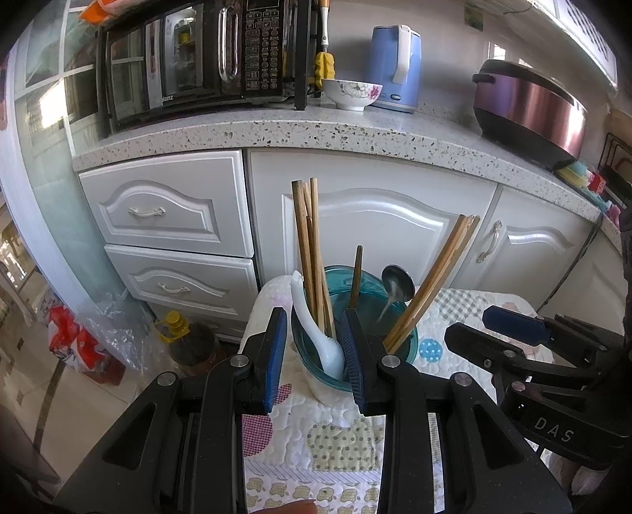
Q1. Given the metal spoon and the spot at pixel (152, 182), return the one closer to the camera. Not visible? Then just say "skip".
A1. The metal spoon is closest.

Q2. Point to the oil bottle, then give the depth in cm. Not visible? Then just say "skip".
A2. (190, 340), 59.0 cm

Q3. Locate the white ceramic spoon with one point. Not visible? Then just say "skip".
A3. (312, 328)

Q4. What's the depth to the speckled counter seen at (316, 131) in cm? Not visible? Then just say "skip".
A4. Around 29.9 cm.

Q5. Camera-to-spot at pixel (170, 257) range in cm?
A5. 47.6 cm, roughly.

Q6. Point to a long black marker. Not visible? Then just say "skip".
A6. skip

